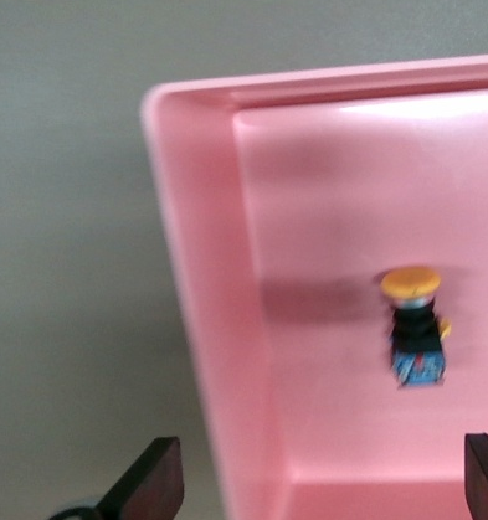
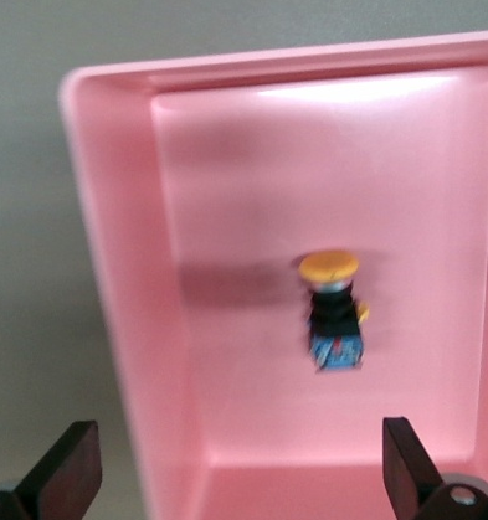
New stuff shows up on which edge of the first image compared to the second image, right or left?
left
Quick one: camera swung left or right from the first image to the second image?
right
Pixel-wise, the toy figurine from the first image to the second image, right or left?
left
